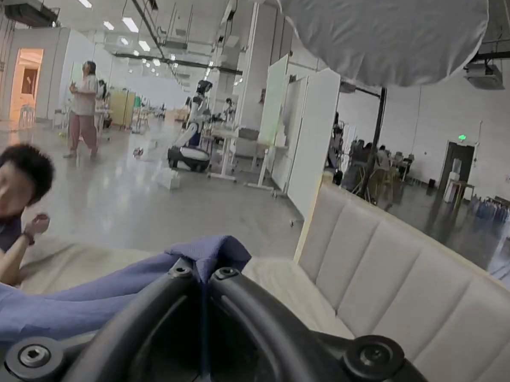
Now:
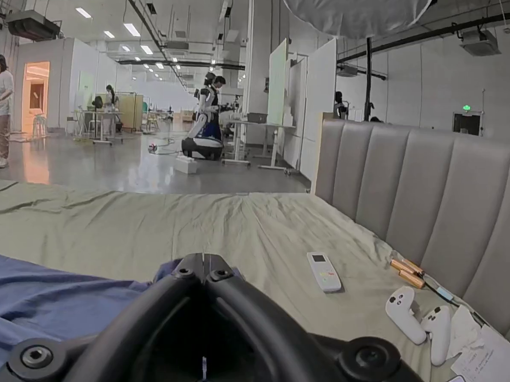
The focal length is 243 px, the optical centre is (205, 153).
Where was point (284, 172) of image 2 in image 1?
[271, 193]
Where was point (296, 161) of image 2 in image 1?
[284, 183]
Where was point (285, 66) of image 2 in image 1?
[283, 82]
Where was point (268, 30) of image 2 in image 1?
[270, 39]
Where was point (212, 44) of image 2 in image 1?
[211, 45]
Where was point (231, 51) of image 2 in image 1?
[230, 55]
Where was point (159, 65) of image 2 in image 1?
[156, 61]
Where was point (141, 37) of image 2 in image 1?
[139, 33]
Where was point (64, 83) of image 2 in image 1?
[56, 74]
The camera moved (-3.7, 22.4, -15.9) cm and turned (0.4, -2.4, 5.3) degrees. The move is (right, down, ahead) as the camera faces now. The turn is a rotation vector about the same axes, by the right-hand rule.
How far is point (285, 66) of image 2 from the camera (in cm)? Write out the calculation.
Match in image 1: (283, 82)
Lens distortion: too large to triangulate
Estimated depth ≈ 371.3 cm
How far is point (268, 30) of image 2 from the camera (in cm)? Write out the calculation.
Match in image 1: (270, 39)
Lens distortion: too large to triangulate
Estimated depth ≈ 553.4 cm
